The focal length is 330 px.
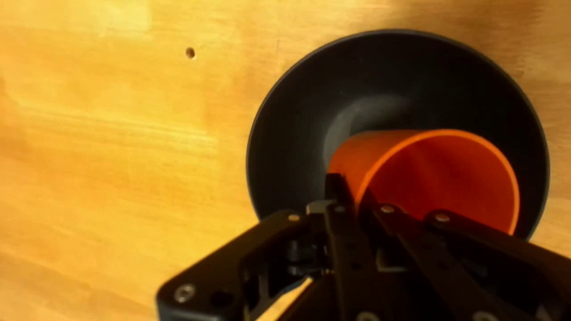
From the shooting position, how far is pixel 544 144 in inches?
6.32

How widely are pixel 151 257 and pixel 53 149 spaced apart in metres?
0.17

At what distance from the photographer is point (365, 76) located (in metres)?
0.23

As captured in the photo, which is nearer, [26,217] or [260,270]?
[260,270]

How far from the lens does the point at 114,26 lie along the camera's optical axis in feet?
0.98

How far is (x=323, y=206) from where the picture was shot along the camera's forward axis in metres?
0.14

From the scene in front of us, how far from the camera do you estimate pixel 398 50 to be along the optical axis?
0.19m

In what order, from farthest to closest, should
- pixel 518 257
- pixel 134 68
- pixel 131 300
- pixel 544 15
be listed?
pixel 131 300
pixel 134 68
pixel 544 15
pixel 518 257

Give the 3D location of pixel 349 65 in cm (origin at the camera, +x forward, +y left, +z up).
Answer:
(21.6, -4.2, 6.4)

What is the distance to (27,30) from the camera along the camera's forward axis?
0.33m

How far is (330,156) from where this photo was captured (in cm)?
26.6

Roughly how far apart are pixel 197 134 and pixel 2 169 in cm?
30.0

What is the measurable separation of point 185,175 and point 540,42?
0.975 feet

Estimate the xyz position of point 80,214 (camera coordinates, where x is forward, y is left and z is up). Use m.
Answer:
(0.391, 0.246, -0.063)

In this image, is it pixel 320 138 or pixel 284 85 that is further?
pixel 320 138

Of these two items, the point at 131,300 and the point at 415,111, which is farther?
the point at 131,300

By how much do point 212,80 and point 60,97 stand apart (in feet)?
0.61

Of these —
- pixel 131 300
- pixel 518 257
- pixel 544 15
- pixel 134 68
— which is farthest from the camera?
pixel 131 300

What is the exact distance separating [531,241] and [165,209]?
0.33 meters

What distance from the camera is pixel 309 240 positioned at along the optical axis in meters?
0.12

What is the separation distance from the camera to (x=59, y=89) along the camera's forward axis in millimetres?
343

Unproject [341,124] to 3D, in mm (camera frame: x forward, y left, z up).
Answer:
(257, -43, 29)

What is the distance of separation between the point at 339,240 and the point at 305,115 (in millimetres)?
157
